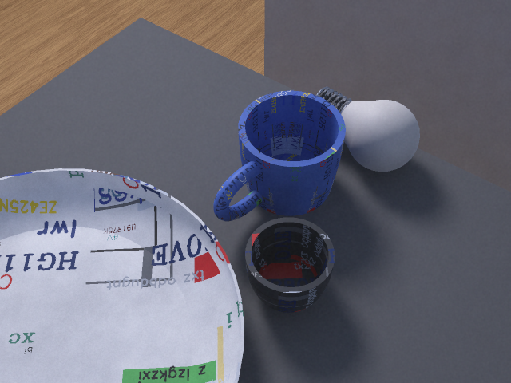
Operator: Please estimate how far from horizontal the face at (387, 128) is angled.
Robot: 33°.
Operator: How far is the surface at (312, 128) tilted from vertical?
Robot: 4°.
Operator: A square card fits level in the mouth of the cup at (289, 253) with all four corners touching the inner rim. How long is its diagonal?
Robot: 4.6 cm.
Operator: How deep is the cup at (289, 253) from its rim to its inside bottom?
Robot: 3.4 cm.
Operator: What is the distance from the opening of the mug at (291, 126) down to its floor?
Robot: 5.6 cm.
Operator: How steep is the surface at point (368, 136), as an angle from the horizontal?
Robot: 53°.
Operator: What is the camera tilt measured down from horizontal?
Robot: 51°.
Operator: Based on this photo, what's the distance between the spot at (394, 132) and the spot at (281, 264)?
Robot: 11.9 cm.
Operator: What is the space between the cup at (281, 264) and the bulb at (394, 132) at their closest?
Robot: 7.9 cm.
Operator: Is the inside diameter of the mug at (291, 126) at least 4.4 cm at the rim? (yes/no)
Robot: Yes.
